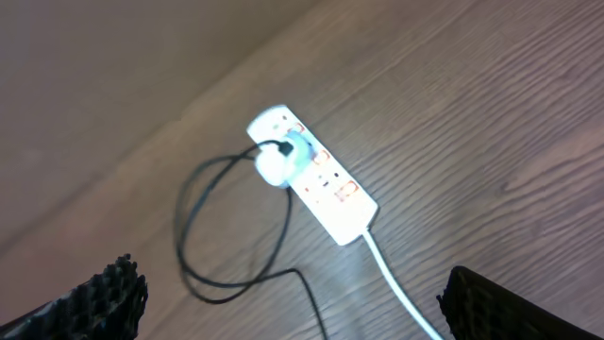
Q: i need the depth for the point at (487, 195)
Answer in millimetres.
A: About 344 mm.
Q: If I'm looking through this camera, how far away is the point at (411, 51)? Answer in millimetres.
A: About 410 mm.
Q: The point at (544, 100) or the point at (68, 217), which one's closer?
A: The point at (544, 100).
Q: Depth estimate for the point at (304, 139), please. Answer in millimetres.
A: About 368 mm.
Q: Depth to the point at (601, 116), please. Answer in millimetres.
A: About 330 mm.
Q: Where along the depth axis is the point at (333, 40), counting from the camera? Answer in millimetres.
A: About 449 mm.
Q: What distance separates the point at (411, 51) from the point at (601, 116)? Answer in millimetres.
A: About 219 mm.
